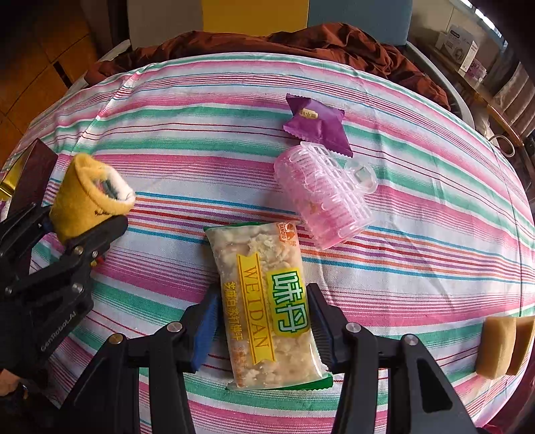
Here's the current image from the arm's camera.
What width must the gripper clear to close on the snack packet @ x=272, y=347? In centimetres, please. Tell me briefly.
=> 4.4 centimeters wide.
What's the distance to the snack packet @ x=272, y=347 from the camera position? In centimetres, please. Tell me briefly.
=> Maybe 9.4 centimeters.
What depth does the camera see the small purple packet @ x=316, y=122 at? In centimetres, please. Tell me briefly.
=> Roughly 13.3 centimeters from the viewpoint.
How far from the camera would you say the striped cloth @ x=192, y=131 is? In centimetres, please. Tell me briefly.
=> Roughly 16.3 centimeters.
